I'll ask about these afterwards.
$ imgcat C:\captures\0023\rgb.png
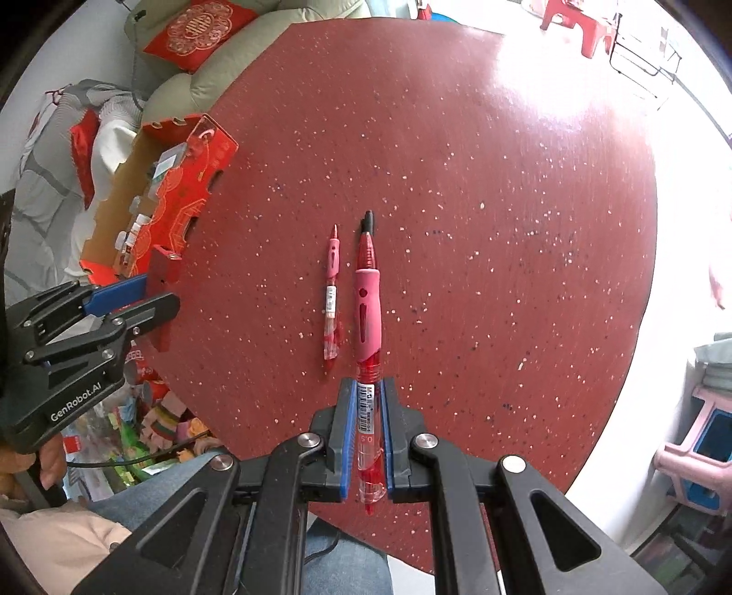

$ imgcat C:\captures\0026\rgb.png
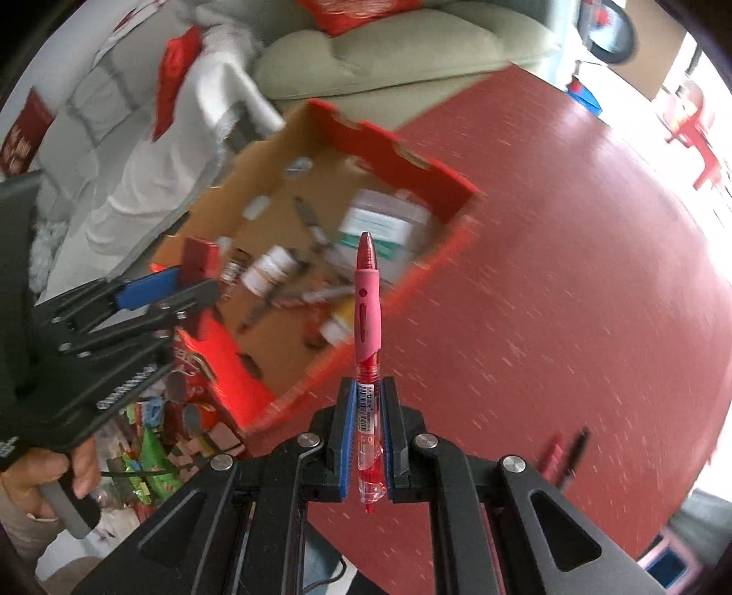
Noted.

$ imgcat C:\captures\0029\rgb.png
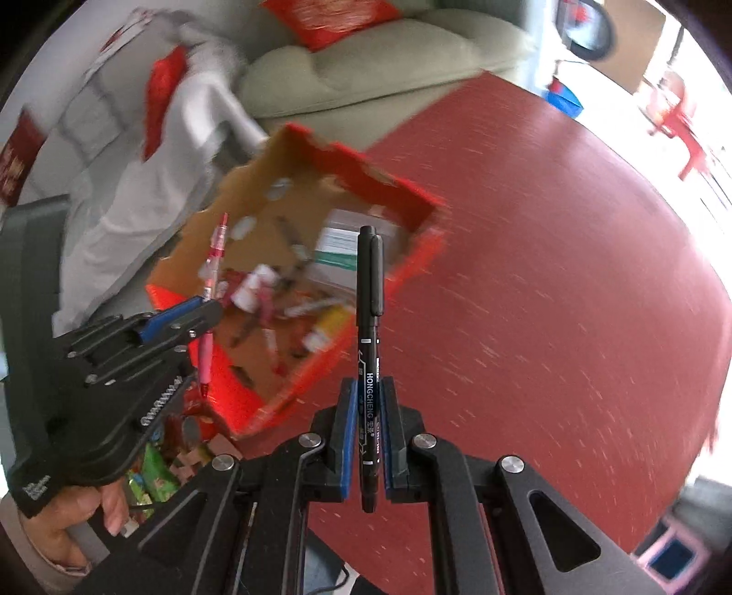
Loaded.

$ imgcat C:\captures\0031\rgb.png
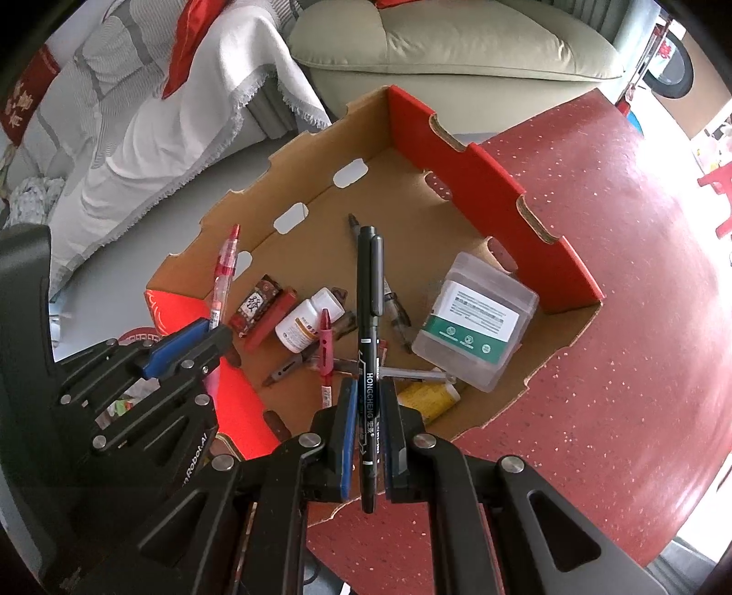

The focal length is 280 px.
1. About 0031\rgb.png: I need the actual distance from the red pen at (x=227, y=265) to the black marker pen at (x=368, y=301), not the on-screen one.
approx 9.3 cm
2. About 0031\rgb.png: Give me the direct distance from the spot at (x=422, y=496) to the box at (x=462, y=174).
I get 21.5 cm.
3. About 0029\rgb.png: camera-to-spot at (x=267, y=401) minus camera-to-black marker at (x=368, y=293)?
by 19.1 cm
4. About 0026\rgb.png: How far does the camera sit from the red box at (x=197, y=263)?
It's about 16.5 cm away.
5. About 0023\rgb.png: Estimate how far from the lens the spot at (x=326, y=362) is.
26.6 cm from the camera.
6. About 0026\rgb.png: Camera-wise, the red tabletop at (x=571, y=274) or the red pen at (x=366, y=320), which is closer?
The red pen is the nearer one.
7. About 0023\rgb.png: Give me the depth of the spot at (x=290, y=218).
Estimated at 29.1 cm.
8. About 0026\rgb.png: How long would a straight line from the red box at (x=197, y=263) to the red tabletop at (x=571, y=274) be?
roughly 35.3 cm
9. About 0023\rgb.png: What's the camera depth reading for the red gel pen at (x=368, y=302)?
Approximately 12.0 cm.
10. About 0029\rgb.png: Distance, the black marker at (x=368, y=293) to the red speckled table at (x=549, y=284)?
It comes to 25.9 cm.
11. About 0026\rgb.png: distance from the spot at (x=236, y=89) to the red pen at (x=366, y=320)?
Estimated: 83.7 cm.
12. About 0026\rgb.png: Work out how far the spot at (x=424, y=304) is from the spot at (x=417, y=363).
They're about 6.0 cm apart.
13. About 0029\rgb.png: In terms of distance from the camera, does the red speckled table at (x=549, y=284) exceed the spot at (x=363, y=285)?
yes
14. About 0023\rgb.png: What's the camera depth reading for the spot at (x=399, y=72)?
Maybe 28.2 cm.
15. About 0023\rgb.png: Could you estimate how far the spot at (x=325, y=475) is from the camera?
It's 6.8 cm away.
